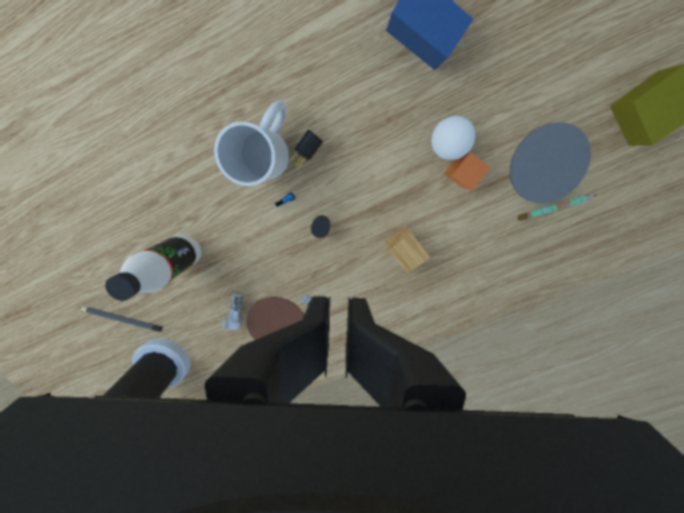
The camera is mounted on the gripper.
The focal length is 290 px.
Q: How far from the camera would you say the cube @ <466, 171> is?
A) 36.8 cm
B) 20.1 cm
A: A
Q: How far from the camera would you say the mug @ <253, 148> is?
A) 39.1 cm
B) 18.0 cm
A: A
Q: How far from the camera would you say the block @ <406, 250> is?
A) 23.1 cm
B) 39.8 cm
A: B
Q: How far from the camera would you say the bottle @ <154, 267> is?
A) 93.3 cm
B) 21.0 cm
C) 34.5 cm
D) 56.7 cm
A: C
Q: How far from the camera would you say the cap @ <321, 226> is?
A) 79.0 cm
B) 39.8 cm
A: B
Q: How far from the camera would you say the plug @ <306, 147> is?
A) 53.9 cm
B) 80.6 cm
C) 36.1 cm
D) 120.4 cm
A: C
